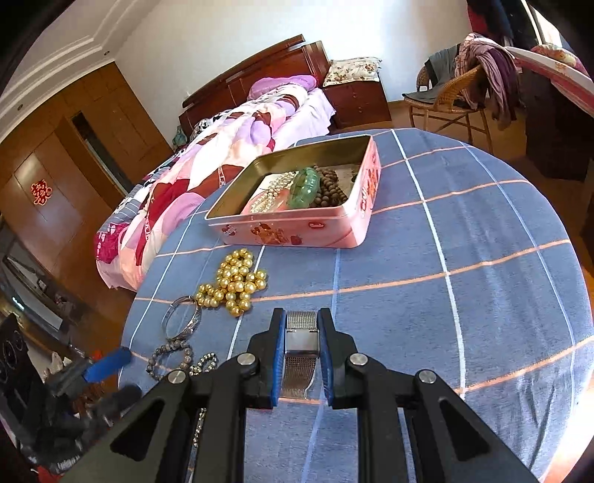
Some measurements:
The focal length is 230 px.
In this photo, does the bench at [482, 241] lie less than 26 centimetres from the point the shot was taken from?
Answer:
Yes
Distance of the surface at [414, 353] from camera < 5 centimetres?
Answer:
No
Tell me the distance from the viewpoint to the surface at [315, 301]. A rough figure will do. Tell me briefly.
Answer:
Somewhere near 19 centimetres.
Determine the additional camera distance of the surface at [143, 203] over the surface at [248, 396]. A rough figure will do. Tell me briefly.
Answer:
It's 95 centimetres farther away.
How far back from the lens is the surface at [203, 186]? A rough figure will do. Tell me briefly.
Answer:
67 centimetres from the camera.
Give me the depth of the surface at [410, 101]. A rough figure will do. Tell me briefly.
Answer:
Estimated at 86 centimetres.
